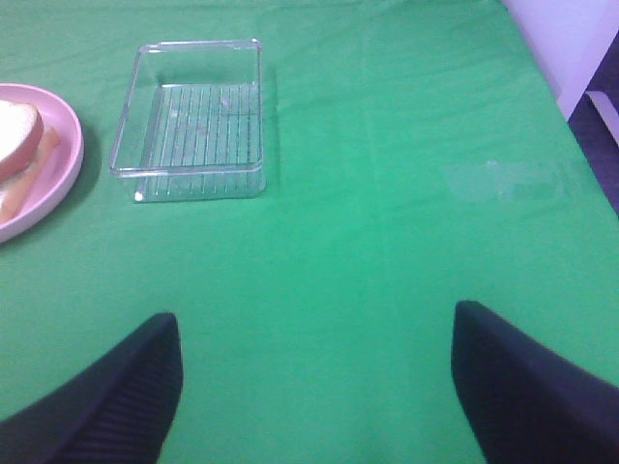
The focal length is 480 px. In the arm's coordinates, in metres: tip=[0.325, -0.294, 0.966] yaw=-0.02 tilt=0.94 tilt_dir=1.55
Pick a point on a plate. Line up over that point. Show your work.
Plate: pixel (56, 178)
Going straight down, the gripper lands at: (296, 460)
Offset right in the image ≈ -0.230 m
Offset up in the image ≈ 0.243 m
Image right, in the arm's axes = (cos(yaw), sin(yaw)) = (cos(-0.02), sin(-0.02)) = (1.000, -0.020)
Image up, in the arm's axes = (-sin(yaw), cos(yaw)) = (0.020, 1.000)
Move = offset right × image right + offset up × image up = -0.230 × (1.000, -0.020) + 0.243 × (0.020, 1.000) = (-0.225, 0.248) m
New position = tip + move = (0.325, -0.294) + (-0.225, 0.248) = (0.100, -0.046) m
Distance to move = √((-0.225)² + 0.248²) = 0.335 m
Lined up already (within 0.02 m)? 0.335 ≥ 0.02, so no
